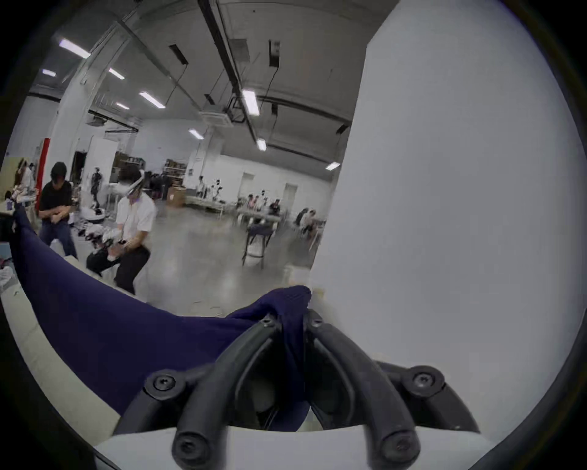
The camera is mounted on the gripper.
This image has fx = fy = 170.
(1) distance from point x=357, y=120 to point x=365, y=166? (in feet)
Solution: About 1.7 ft
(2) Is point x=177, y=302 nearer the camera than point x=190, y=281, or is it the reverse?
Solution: Point x=177, y=302
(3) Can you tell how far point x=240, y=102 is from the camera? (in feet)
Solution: About 12.1 ft
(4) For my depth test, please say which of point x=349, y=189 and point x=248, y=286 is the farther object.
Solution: Point x=248, y=286
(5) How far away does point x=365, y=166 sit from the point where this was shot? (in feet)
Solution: About 2.8 ft
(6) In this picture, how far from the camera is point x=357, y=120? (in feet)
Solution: About 3.4 ft
